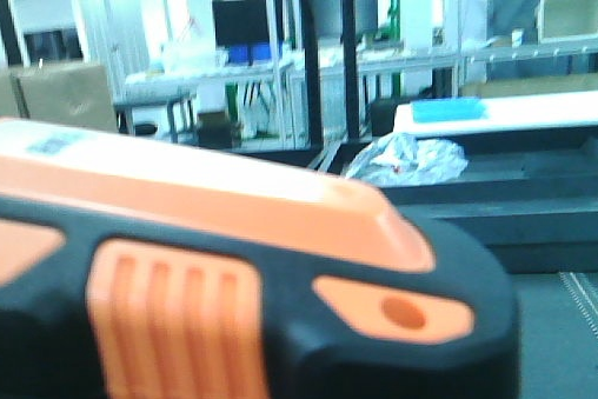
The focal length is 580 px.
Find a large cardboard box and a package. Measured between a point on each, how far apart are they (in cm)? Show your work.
Large cardboard box: pixel (62, 93), depth ≈ 93.3 cm
Package: pixel (397, 159), depth ≈ 151.1 cm
Offset across the image ≈ 64.6 cm
Depth offset = 151.1 − 93.3 = 57.8 cm
Total distance = √(offset across the image² + depth offset²) = √(64.6² + 57.8²) = 86.7 cm
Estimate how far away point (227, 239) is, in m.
0.074
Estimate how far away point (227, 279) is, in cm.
6.9
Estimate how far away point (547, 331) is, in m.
0.613
